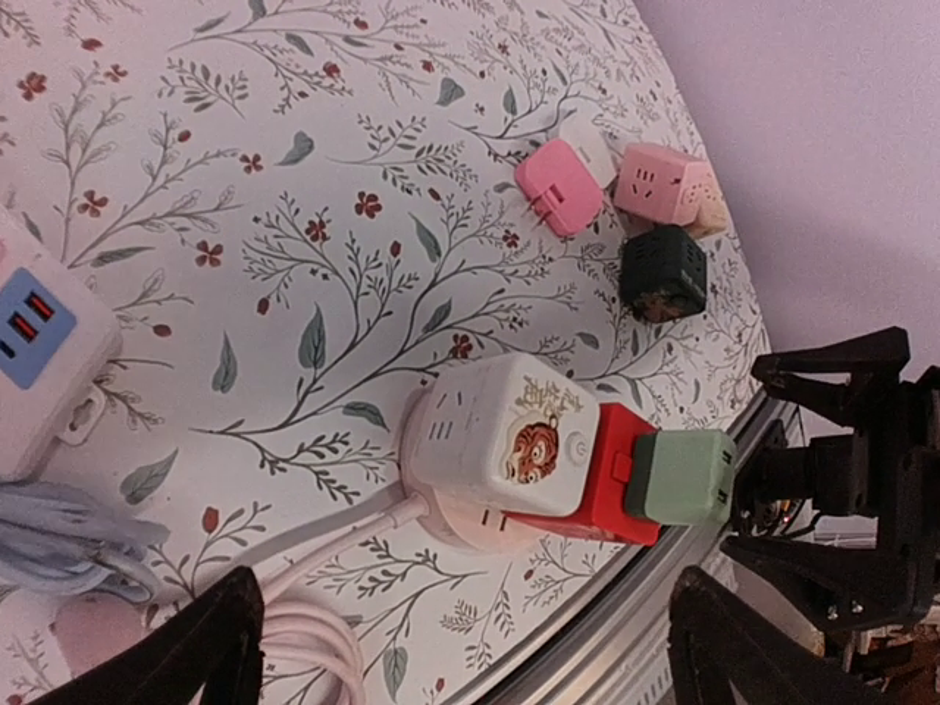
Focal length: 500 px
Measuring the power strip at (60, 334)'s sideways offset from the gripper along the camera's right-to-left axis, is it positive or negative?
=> positive
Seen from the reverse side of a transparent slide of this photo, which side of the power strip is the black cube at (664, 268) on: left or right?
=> left
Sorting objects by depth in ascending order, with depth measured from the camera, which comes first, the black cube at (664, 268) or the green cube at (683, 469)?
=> the green cube
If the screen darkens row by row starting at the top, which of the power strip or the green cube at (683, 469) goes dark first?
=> the power strip
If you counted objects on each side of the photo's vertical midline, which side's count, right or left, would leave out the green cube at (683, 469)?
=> left
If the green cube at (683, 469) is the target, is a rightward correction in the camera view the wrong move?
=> no
